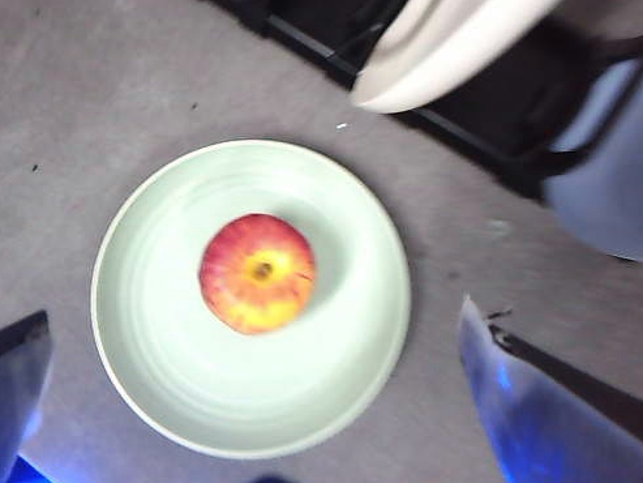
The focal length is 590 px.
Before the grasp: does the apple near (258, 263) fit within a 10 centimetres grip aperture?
Yes.

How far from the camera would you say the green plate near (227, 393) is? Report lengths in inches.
Approx. 14.8 inches.

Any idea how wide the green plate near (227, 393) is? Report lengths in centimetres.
Approx. 19.9 centimetres.

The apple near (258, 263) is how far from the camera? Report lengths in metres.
Approx. 0.331 metres.

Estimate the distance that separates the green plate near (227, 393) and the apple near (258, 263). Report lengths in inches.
Approx. 3.9 inches.

